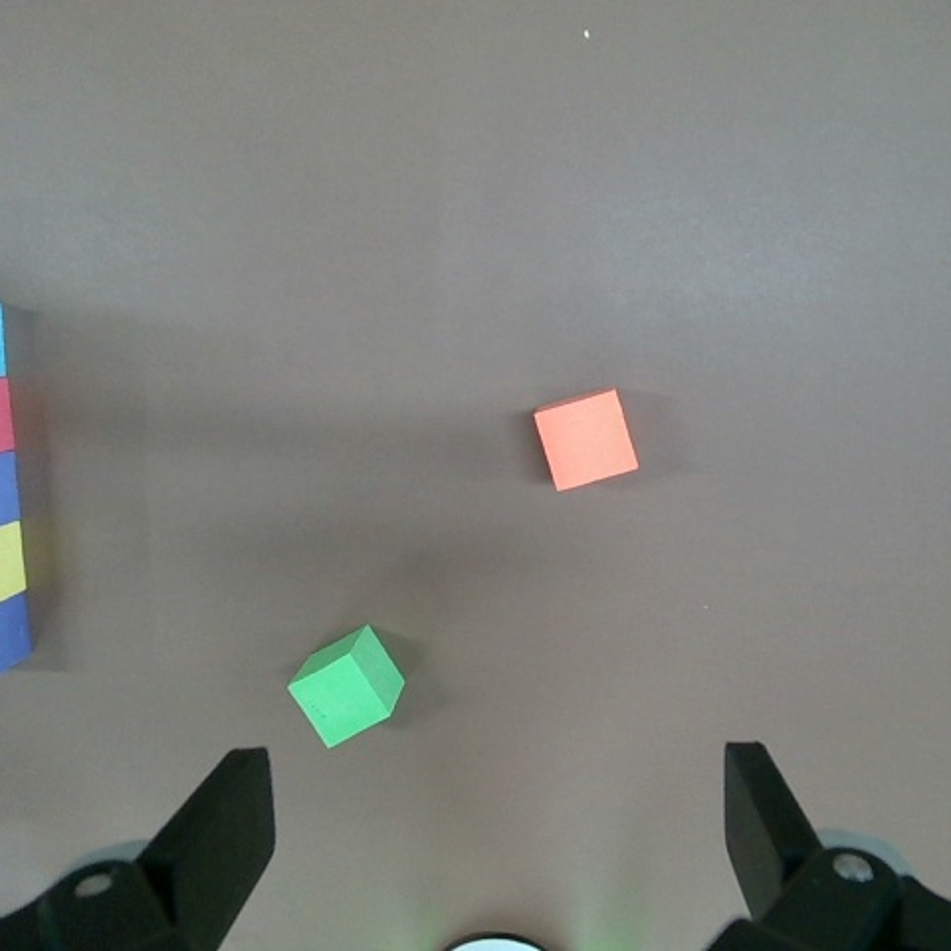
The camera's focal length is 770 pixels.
<question>if the hand moves 60 cm straight ahead, does it still fall short of the orange cube
Answer yes or no.</question>
<answer>No.</answer>
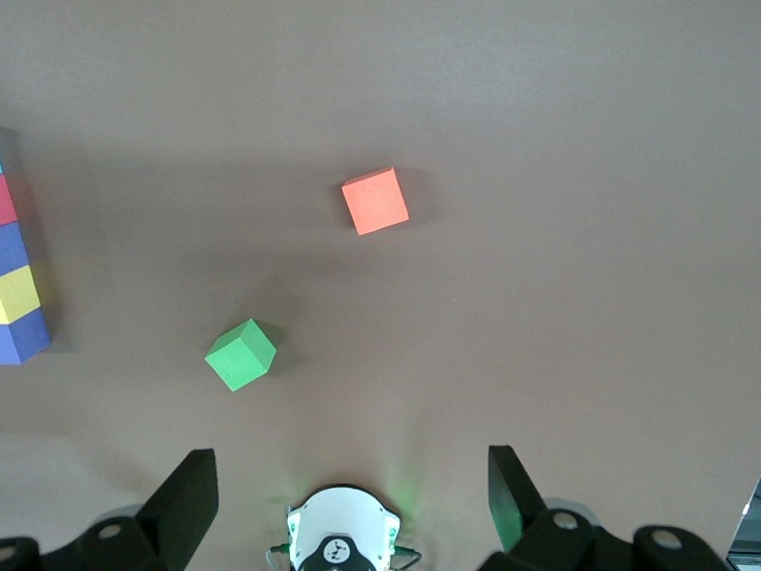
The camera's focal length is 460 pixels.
<question>if the hand moves 20 cm straight ahead, does it still fall short of the orange cube at (373, 196)
Answer yes or no.</question>
<answer>Yes.</answer>
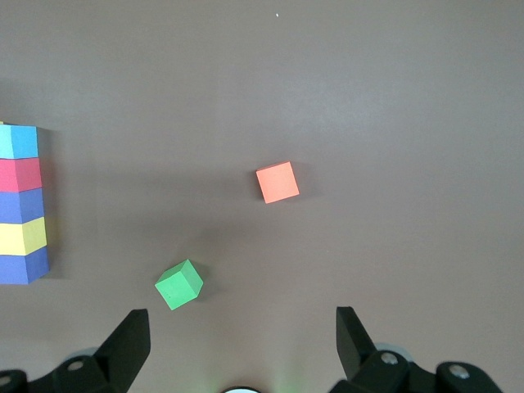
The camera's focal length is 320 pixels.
<question>if the hand moves 70 cm straight ahead, does it still fall short of the orange cube
Answer yes or no.</question>
<answer>No.</answer>
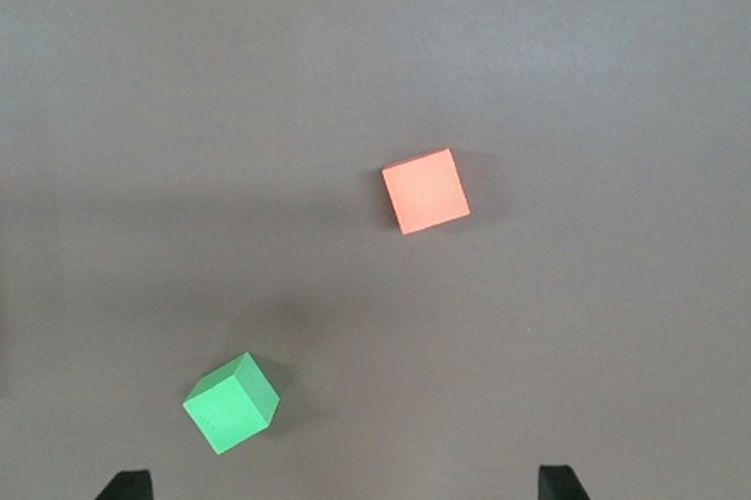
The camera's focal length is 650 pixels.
<question>if the hand moves 86 cm straight ahead, does it still fall short of the orange cube
Answer yes or no.</question>
<answer>No.</answer>
